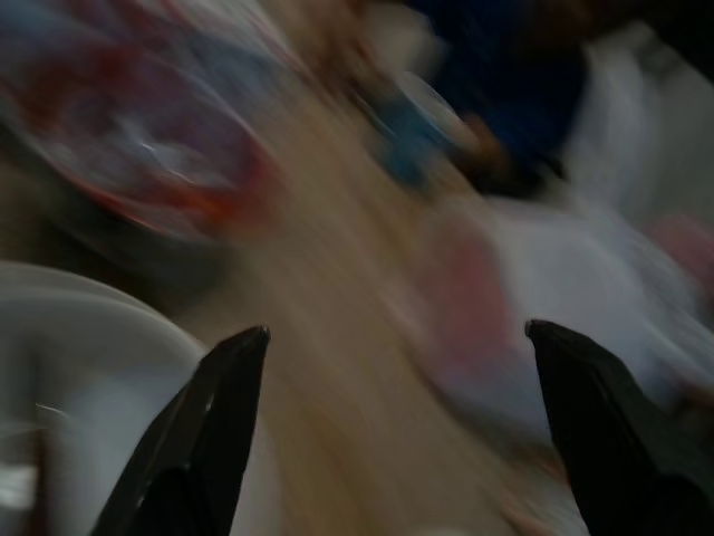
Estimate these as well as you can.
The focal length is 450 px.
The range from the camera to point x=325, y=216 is 416 mm.
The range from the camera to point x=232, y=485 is 81 mm.
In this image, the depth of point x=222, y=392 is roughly 80 mm.
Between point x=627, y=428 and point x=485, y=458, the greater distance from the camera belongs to point x=485, y=458.
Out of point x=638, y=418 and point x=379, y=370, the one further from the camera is point x=379, y=370.
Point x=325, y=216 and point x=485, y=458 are 239 mm apart.
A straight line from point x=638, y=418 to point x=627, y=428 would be 2 mm long.
